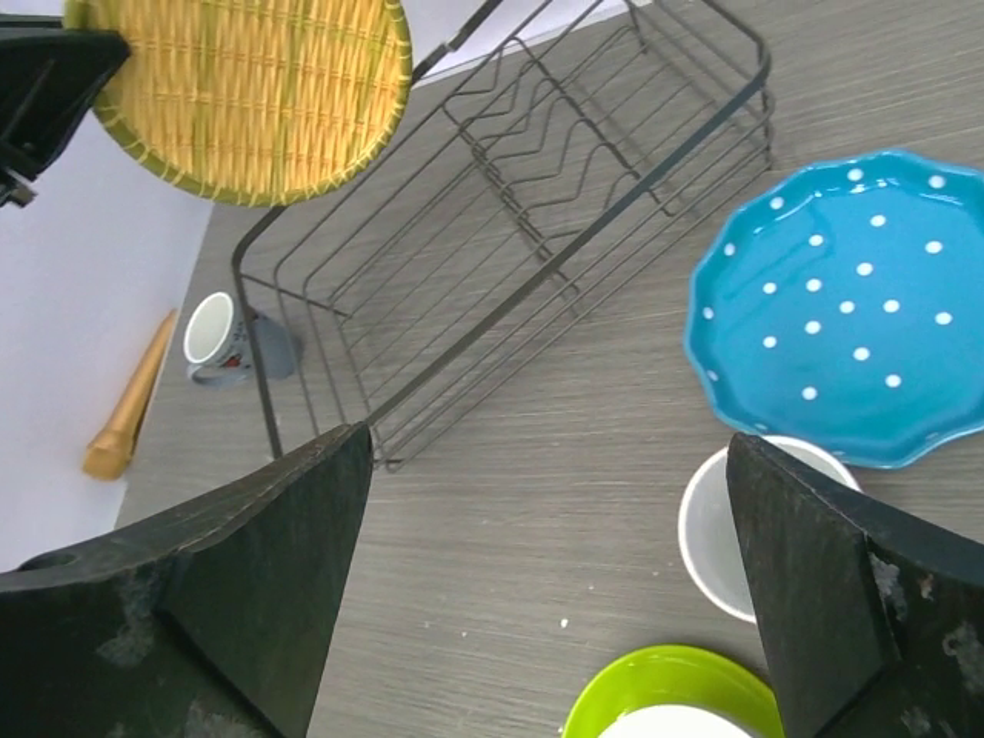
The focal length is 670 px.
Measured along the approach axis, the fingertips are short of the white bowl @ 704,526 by 6.2 cm.
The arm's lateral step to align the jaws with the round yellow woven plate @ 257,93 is 17.7 cm to the left.
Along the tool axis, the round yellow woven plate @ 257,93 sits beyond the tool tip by 29.5 cm.
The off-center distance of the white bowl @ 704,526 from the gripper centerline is 7.3 cm to the right.
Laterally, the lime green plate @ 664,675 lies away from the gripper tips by 6.4 cm to the right.
